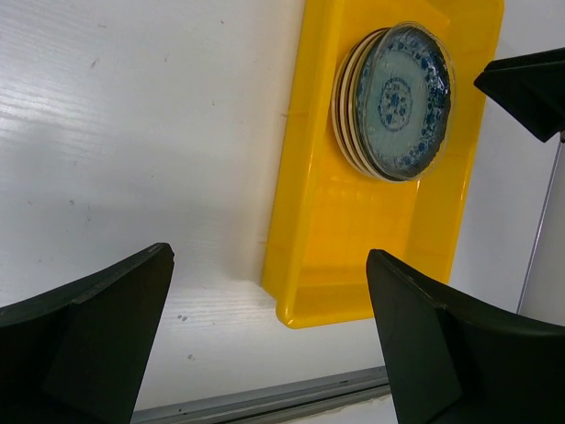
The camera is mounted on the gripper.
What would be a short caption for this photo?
Round patterned dishes in a yellow bin
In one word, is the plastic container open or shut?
Open
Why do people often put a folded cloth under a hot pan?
It protects the table or counter from heat damage.
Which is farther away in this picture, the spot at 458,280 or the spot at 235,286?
The spot at 458,280
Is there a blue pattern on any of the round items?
Yes, there is.
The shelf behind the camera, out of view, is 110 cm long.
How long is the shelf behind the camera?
110 cm
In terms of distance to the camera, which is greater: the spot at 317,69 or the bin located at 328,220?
The bin located at 328,220
